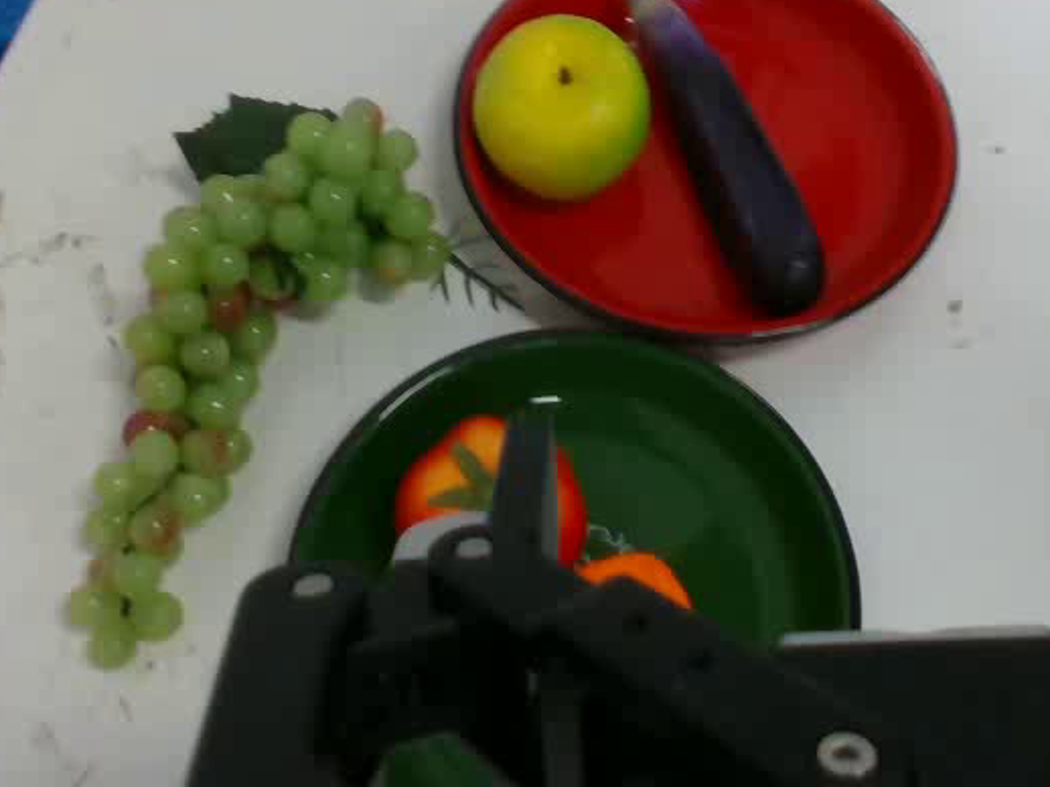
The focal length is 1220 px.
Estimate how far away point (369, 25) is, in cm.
64.4
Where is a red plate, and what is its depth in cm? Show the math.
Position in the image: (840, 86)
Edge pixels: (457, 137), (953, 137)
Span in the image = 953 − 457 = 496 px
True span ≈ 23.7 cm
Distance = focal length × true span ÷ span in the image = 1220 × 23.7 ÷ 496 = 58.3 cm
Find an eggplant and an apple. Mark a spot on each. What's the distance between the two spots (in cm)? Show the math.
Eggplant: pixel (751, 197), depth ≈ 55.6 cm
Apple: pixel (562, 92), depth ≈ 54.7 cm
Difference across the image ≈ 9.7 cm
Depth difference = 55.6 − 54.7 = 0.9 cm
Total distance = √(difference across the image² + depth difference²) = √(9.7² + 0.9²) = 9.7 cm
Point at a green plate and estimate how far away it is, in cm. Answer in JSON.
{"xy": [692, 471], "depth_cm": 51.7}
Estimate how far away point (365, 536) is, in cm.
49.5
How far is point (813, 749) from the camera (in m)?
0.094
